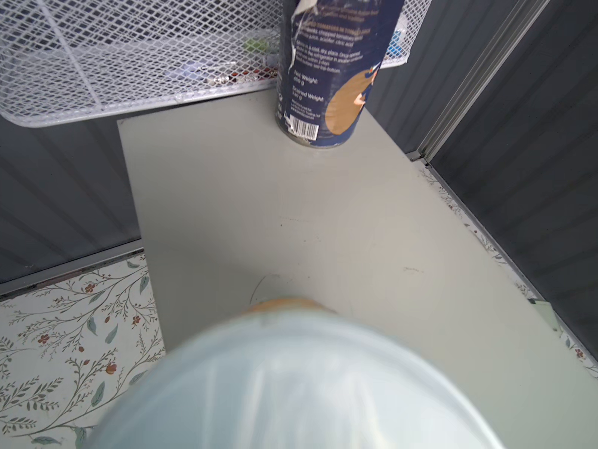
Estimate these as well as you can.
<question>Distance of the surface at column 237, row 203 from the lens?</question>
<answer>The depth of the surface at column 237, row 203 is 17.2 cm.</answer>
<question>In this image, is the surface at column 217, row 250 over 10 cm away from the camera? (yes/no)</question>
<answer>yes</answer>
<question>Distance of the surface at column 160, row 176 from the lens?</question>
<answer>The z-distance from the camera to the surface at column 160, row 176 is 17.4 cm.</answer>
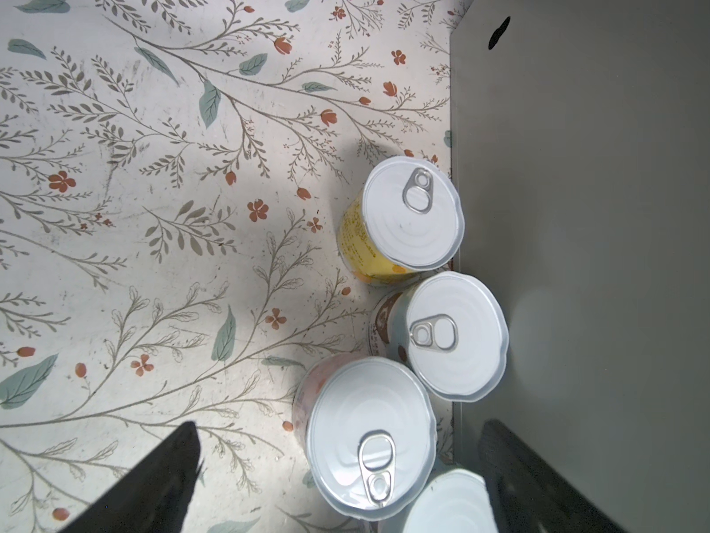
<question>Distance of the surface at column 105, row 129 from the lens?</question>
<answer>The depth of the surface at column 105, row 129 is 20.5 cm.</answer>
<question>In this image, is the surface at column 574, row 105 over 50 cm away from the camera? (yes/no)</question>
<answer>no</answer>
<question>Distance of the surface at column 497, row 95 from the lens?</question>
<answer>The z-distance from the camera to the surface at column 497, row 95 is 24.8 cm.</answer>
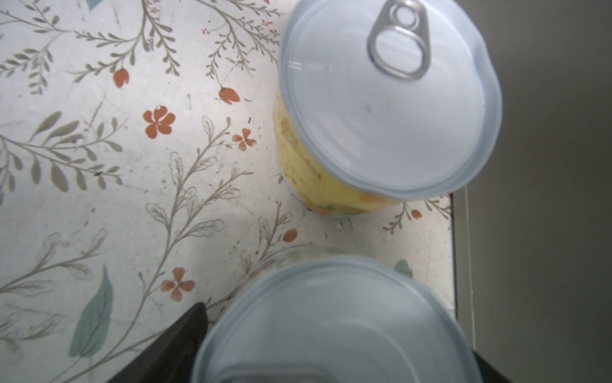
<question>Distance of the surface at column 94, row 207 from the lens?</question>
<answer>The depth of the surface at column 94, row 207 is 10.4 cm.</answer>
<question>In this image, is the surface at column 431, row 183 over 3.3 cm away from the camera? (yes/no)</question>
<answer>yes</answer>
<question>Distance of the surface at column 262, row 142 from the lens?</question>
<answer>The z-distance from the camera to the surface at column 262, row 142 is 12.2 cm.</answer>
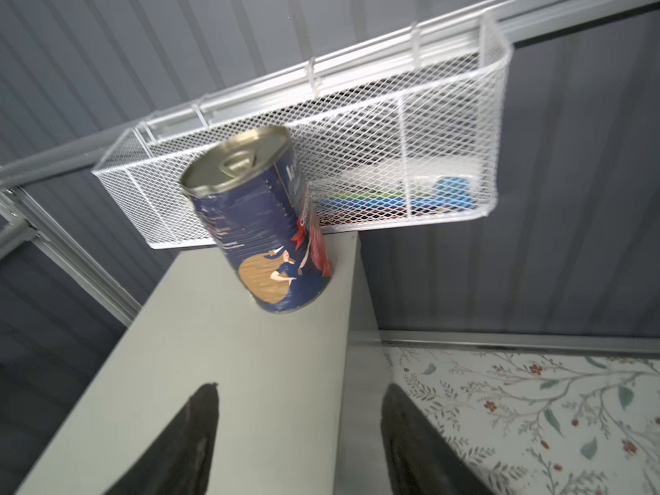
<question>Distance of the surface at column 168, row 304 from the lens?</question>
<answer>The depth of the surface at column 168, row 304 is 25.2 cm.</answer>
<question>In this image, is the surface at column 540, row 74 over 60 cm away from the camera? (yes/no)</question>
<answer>no</answer>
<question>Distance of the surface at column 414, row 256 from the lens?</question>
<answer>The z-distance from the camera to the surface at column 414, row 256 is 45.6 cm.</answer>
